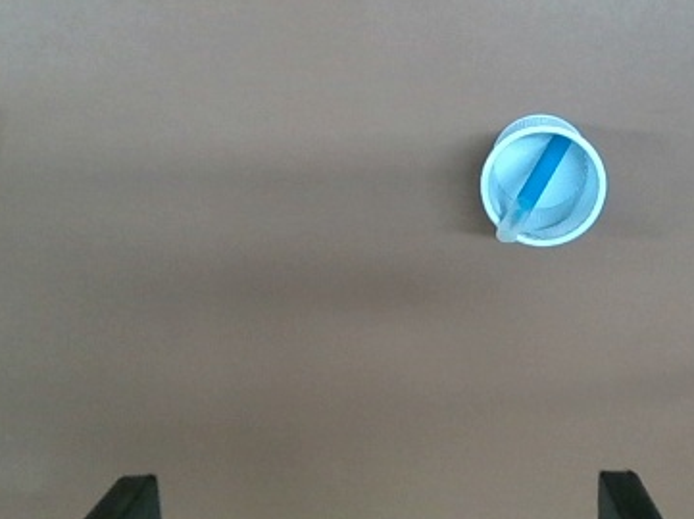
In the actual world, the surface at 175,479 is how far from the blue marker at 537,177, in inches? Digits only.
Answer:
18.9
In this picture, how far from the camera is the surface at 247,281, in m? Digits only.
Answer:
0.705
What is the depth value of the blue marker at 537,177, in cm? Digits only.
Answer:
55.7
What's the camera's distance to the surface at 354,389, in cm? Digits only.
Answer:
71.2
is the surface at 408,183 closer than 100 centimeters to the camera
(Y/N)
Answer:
Y
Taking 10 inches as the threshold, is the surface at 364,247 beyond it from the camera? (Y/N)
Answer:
Y
